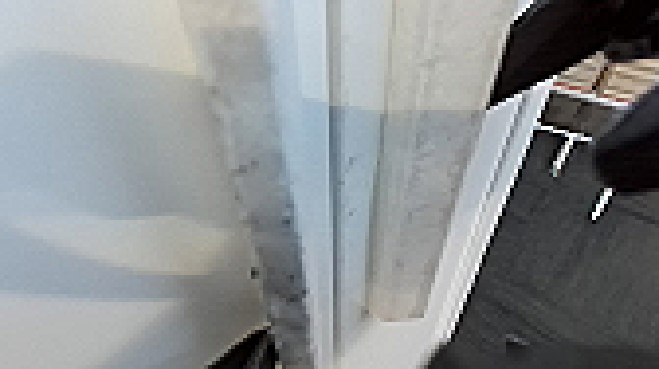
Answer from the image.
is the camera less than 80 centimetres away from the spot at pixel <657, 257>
No
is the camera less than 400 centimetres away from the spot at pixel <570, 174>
Yes
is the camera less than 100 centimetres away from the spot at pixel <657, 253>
No
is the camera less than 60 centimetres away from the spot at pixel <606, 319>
No
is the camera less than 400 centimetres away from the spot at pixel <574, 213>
Yes
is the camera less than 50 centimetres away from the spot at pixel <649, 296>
No
